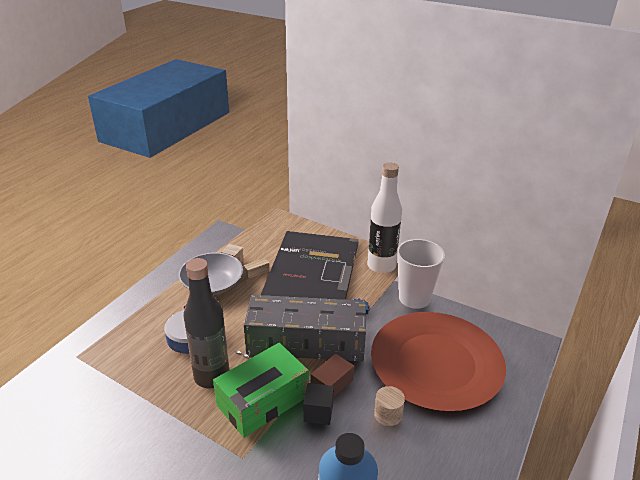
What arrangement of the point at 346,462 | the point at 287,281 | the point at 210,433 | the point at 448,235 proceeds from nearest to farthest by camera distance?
1. the point at 346,462
2. the point at 210,433
3. the point at 287,281
4. the point at 448,235

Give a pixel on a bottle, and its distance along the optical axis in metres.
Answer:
(204, 327), 0.878 metres

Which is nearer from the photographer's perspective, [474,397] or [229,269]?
[474,397]

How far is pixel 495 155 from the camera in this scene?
4.262 feet

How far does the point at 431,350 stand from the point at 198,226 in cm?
203.4

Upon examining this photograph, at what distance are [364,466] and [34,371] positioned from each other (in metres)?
0.641

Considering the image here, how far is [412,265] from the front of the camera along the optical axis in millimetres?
1051

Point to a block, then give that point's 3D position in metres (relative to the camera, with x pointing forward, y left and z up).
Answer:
(256, 268), at (1.185, 0.128, -0.057)

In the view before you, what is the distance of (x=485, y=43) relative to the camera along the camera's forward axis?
1189 millimetres

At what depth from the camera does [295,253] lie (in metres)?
1.242

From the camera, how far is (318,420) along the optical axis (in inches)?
35.36

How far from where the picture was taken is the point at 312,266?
1.206 m

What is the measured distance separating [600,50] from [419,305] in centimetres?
58.2

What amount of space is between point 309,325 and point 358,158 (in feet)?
2.054

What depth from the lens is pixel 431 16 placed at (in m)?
1.215

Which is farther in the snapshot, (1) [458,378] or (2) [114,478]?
(1) [458,378]

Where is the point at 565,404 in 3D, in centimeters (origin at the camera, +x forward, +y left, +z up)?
(201.7, -84.2, -56.4)

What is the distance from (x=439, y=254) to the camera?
3.600 ft

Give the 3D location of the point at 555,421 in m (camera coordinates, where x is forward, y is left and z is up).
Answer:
(1.959, -0.785, -0.605)
